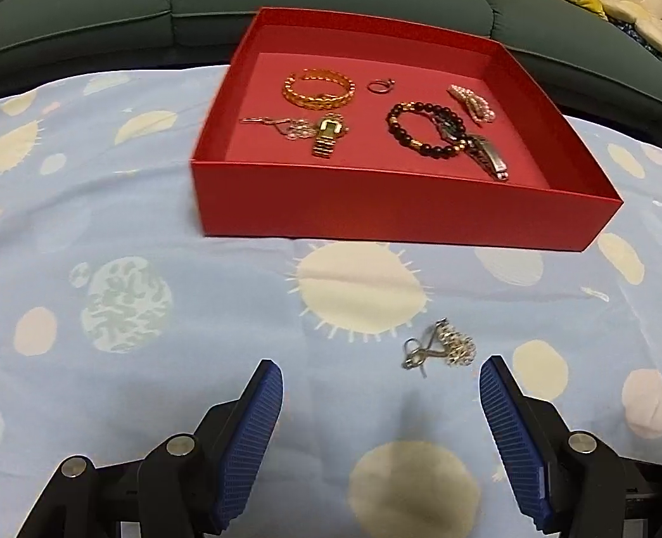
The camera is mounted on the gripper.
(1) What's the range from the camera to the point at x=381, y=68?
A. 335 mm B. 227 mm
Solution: A
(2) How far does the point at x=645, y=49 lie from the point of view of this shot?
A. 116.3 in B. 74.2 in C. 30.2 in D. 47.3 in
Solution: C
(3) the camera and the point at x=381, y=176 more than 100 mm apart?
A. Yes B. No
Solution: A
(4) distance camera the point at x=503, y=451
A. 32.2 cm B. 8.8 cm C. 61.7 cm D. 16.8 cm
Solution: B
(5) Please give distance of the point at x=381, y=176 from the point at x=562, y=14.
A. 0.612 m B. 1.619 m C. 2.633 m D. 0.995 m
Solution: D
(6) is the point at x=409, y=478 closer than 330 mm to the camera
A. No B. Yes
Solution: B
